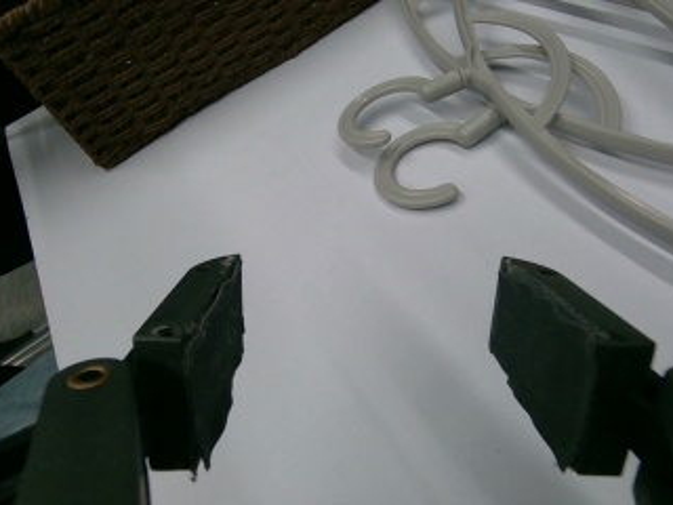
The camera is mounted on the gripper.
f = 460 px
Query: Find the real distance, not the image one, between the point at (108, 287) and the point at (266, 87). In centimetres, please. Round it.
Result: 21
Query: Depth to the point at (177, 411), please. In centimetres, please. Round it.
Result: 7
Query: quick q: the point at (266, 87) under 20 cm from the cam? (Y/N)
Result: N
